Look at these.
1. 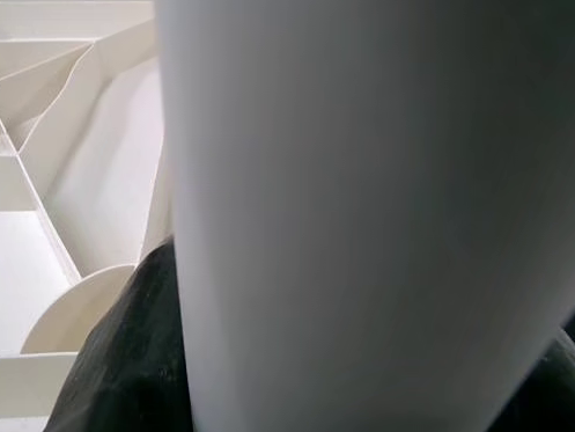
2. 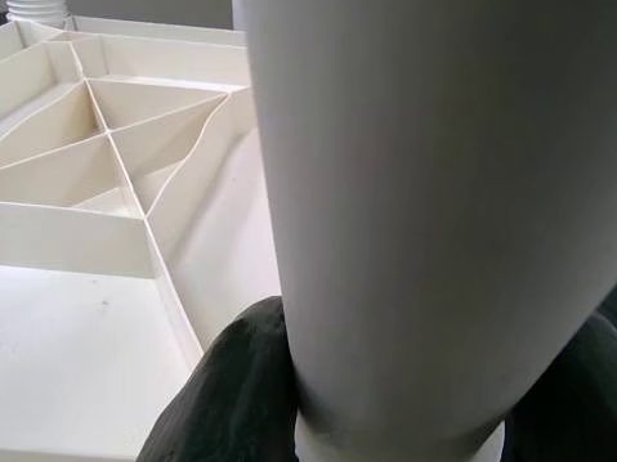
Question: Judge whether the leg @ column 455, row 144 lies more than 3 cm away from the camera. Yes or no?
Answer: yes

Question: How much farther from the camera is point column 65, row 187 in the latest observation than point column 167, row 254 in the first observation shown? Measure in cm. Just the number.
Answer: 21

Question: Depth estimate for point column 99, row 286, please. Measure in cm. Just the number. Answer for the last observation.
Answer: 23

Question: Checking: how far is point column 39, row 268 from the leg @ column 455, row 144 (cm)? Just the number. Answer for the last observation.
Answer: 24

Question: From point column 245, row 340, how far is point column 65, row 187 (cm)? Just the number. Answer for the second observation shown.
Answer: 25

